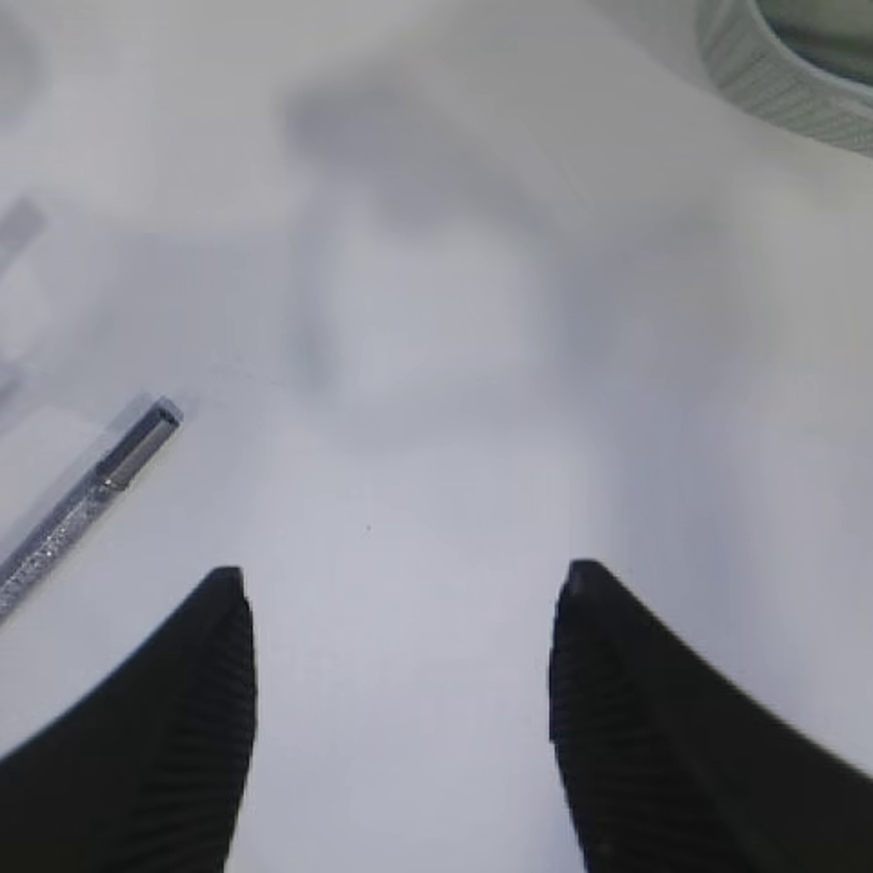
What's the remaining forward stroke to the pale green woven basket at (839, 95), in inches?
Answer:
Approx. 5.5 inches
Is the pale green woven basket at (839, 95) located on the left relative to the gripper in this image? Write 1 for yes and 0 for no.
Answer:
0
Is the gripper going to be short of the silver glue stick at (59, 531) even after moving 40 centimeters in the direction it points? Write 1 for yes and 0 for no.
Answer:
0
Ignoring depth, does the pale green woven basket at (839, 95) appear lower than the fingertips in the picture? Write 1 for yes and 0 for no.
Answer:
0
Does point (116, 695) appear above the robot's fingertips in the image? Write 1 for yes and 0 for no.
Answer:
0
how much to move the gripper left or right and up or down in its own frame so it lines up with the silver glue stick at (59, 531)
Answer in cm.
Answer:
Left 12.3 centimeters, then down 10.9 centimeters
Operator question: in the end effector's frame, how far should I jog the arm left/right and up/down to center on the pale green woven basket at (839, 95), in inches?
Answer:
Right 4.6 inches, then up 1.9 inches
